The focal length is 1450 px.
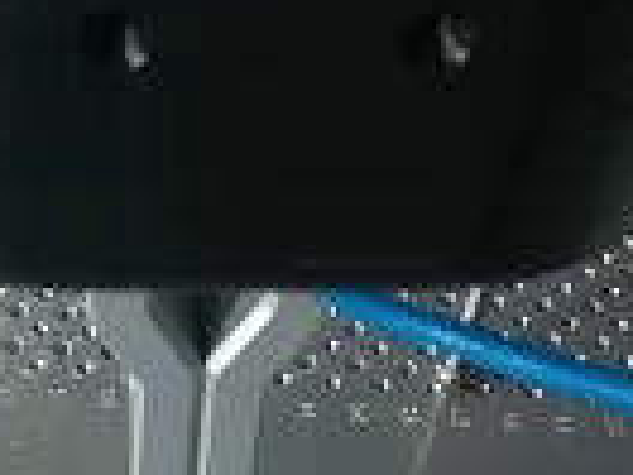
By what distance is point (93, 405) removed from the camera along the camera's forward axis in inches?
22.27

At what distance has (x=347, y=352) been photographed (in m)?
0.606

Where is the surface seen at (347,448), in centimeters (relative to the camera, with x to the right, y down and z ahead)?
(1.3, 8.2, 56.9)

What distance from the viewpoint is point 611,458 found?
58.3cm

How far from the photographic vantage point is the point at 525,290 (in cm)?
64.6

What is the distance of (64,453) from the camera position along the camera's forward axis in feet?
1.792

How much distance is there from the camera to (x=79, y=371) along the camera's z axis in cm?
57.9

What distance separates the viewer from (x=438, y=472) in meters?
0.566

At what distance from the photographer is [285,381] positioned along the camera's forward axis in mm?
592

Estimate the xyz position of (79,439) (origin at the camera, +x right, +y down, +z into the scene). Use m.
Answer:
(-0.090, 0.077, 0.553)

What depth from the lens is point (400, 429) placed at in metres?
0.579
